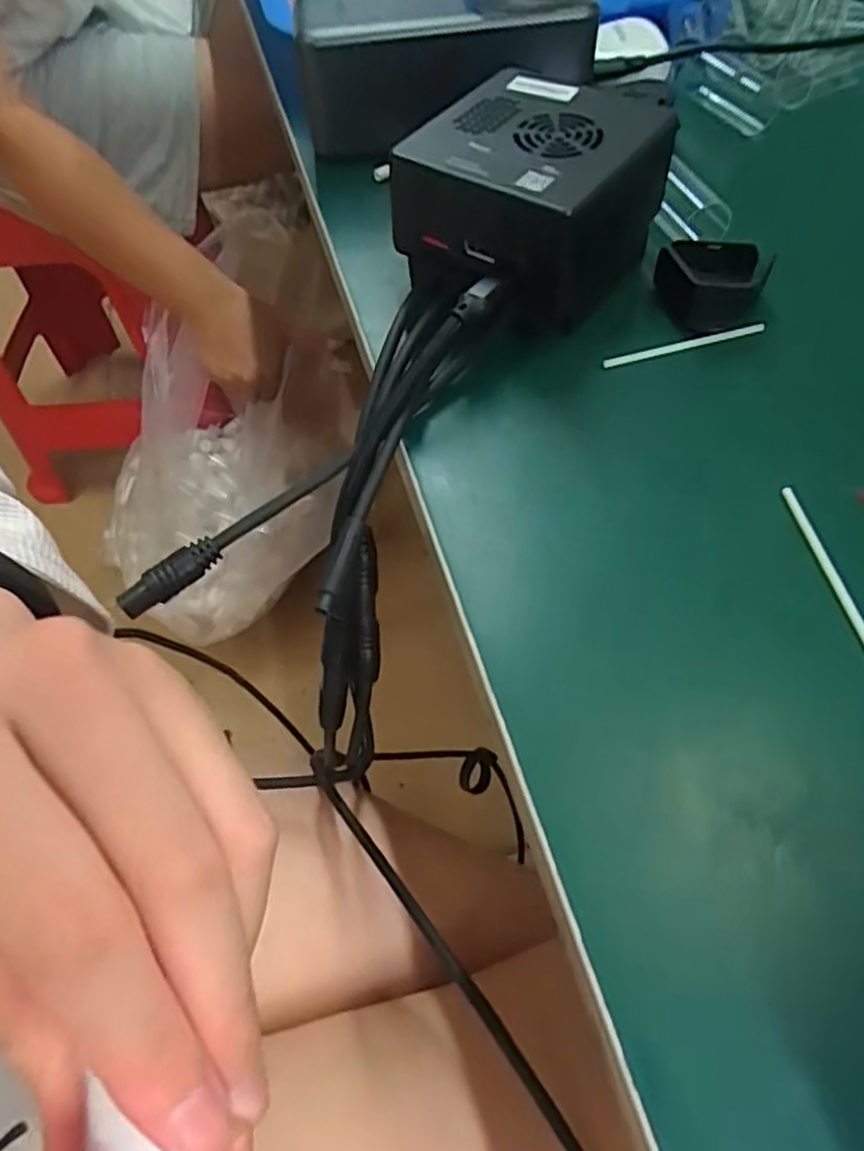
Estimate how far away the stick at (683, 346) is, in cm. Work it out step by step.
Opposite edges: (601, 366), (765, 326)
Physical size ≈ 6.0 cm
Size in the image = sqrt((765 - 601)^2 + (366 - 326)^2) = 169 px
Focal length ≈ 700 px
Depth = focal length * physical size / size in the image = 700 * 6.0 / 169 = 24.9 cm
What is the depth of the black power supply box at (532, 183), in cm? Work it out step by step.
Opposite edges: (389, 194), (664, 194)
Physical size ≈ 10.1 cm
Size in the image = 664 - 389 = 275 px
Depth = focal length * physical size / size in the image = 700 * 10.1 / 275 = 25.7 cm
